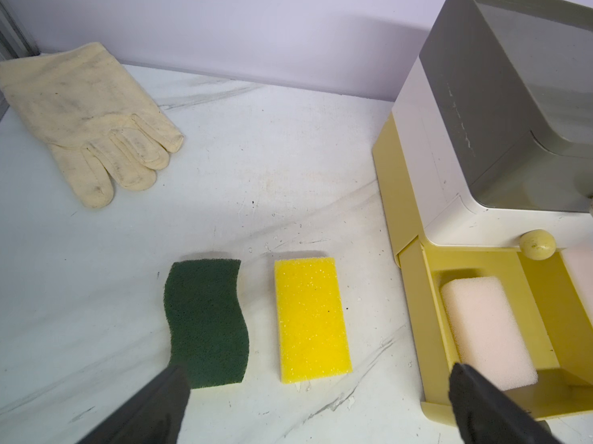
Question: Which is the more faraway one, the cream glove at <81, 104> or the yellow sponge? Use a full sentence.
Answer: Of the cream glove at <81, 104> and the yellow sponge, the camera is farther from the cream glove.

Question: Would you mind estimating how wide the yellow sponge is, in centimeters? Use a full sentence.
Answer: The real-world width of the yellow sponge is close to 6.7 cm.

